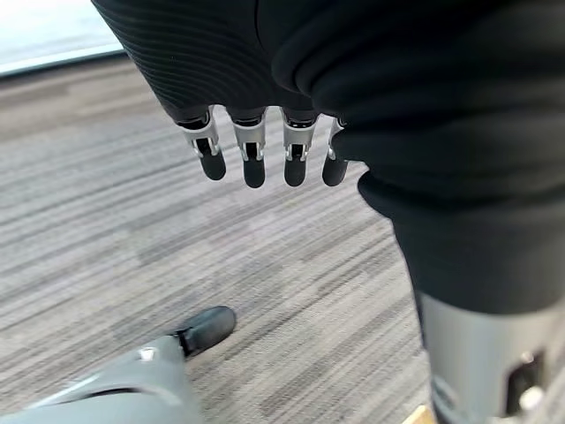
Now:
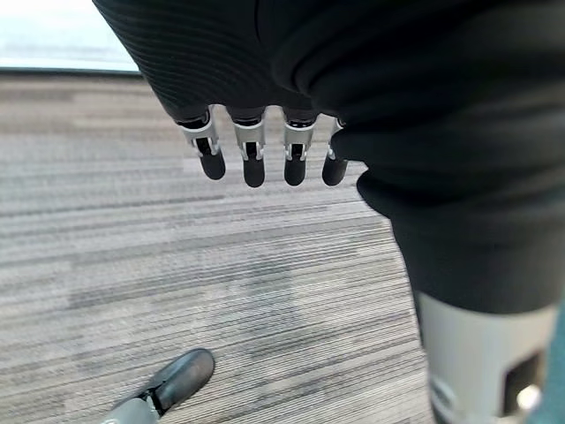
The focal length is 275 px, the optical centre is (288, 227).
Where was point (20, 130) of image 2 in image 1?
[31, 130]
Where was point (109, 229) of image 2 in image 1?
[149, 195]
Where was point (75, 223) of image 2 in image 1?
[117, 198]
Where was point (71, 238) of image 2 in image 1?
[119, 210]
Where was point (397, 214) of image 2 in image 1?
on the gripper
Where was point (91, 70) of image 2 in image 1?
[76, 61]
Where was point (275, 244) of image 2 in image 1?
hidden
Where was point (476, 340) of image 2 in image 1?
on the gripper
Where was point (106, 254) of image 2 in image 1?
[155, 216]
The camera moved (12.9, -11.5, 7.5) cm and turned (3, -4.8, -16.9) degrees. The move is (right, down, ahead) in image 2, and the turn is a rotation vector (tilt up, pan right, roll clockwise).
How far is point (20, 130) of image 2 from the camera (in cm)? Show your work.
Match in image 1: (31, 130)
Lens distortion: small
Corrected for the turn = (31, 130) rotated by (-3, 4.8, 16.9) degrees = (109, 91)
Parallax in x = 109 − 20 = 89 px
Pixels from centre = 109 − 288 = -179 px
Depth = (focal length × move right − pixels from centre × move ahead) ÷ parallax = (275 × 12.9 − (-179) × 7.5) ÷ 89 = (3547.5 − (-1342.5)) ÷ 89 = 4890 ÷ 89 = 54.9 cm
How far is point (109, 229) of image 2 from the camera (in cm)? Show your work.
Match in image 1: (149, 195)
Lens distortion: small
Corrected for the turn = (149, 195) rotated by (-3, 4.8, 16.9) degrees = (190, 176)
Parallax in x = 190 − 109 = 81 px
Pixels from centre = 190 − 288 = -98 px
Depth = (focal length × move right − pixels from centre × move ahead) ÷ parallax = (275 × 12.9 − (-98) × 7.5) ÷ 81 = (3547.5 − (-735)) ÷ 81 = 4282.5 ÷ 81 = 52.9 cm
